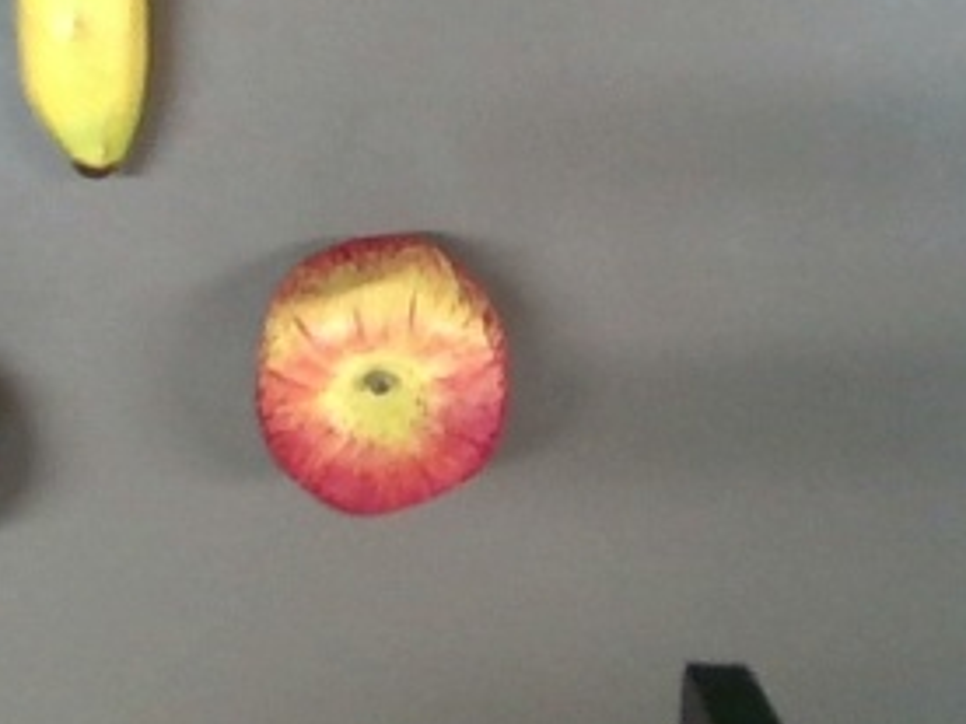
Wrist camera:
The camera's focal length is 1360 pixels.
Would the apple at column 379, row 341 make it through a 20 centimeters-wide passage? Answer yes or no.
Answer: Yes
